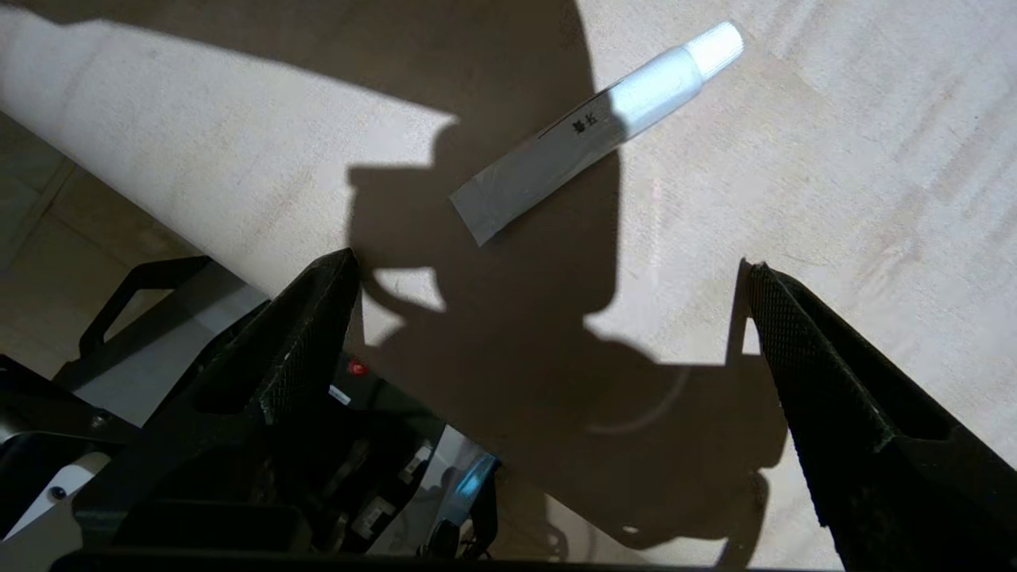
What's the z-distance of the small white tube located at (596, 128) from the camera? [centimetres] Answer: 11.6 centimetres
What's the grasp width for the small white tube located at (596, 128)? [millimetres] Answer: 12 millimetres
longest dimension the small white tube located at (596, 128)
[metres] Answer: 0.077 metres
